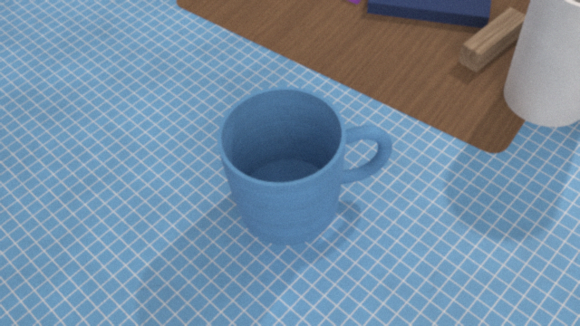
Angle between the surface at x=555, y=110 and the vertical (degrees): 2 degrees
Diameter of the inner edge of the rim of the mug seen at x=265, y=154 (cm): 7.8 cm
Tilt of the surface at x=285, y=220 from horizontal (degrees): 87 degrees
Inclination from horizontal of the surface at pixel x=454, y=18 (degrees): 89 degrees
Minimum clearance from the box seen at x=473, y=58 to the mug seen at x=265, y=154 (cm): 14.5 cm
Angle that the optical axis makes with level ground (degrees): 53 degrees
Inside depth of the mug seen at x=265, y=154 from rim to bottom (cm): 7.4 cm
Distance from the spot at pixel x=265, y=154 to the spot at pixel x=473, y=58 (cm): 20.4 cm
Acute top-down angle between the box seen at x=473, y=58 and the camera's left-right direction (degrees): 42 degrees
